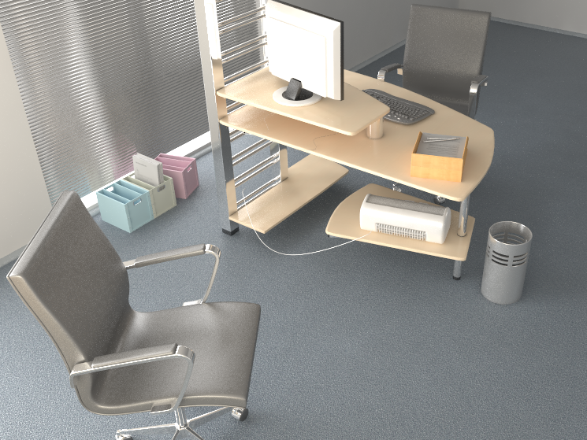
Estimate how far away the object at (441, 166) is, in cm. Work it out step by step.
Edges: (411, 160), (463, 166)
True size ≈ 24.3 cm
Apparent size = √((463 - 411)² + (166 - 160)²) = 52 px
Focal length ≈ 700 px
Distance = focal length · true size / apparent size = 700 · 24.3 / 52 = 327.1 cm
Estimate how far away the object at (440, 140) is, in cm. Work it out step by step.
Edges: (422, 140), (459, 138)
True size ≈ 17.3 cm
Apparent size = √((459 - 422)² + (140 - 138)²) = 37 px
Distance = focal length · true size / apparent size = 700 · 17.3 / 37 = 327.3 cm
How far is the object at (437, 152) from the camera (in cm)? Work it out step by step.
Edges: (416, 142), (465, 154)
True size ≈ 23.1 cm
Apparent size = √((465 - 416)² + (154 - 142)²) = 50 px
Distance = focal length · true size / apparent size = 700 · 23.1 / 50 = 323.4 cm
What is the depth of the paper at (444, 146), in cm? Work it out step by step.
Edges: (418, 143), (464, 148)
True size ≈ 21.1 cm
Apparent size = √((464 - 418)² + (148 - 143)²) = 46 px
Distance = focal length · true size / apparent size = 700 · 21.1 / 46 = 321.1 cm
